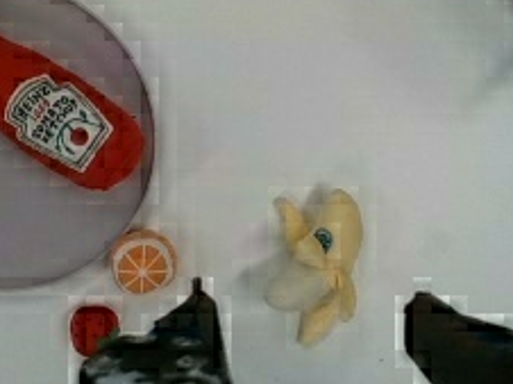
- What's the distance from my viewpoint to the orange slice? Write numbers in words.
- fifty-four centimetres
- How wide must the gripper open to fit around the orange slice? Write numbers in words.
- five centimetres
